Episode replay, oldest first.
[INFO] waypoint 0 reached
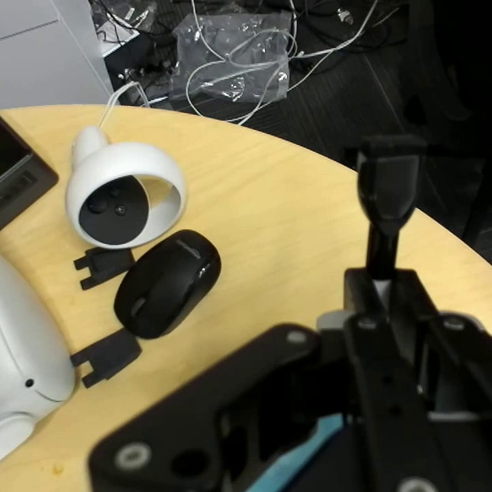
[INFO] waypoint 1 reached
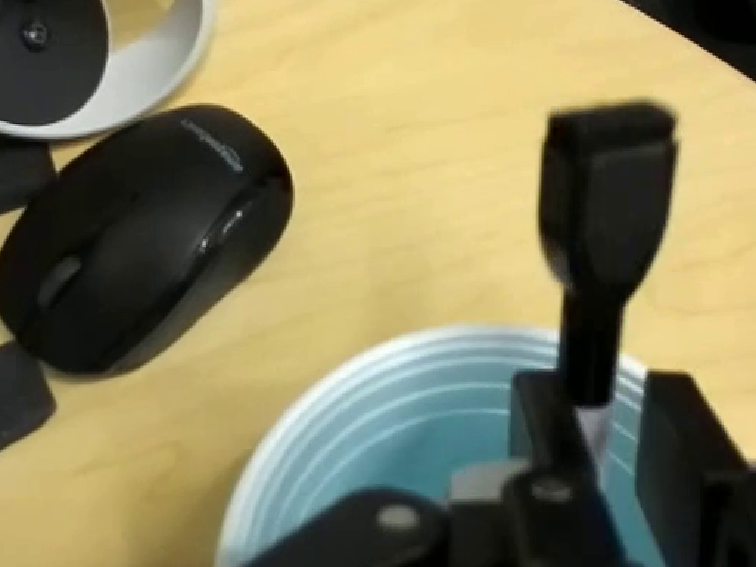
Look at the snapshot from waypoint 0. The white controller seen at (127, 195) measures 0.092 m across.
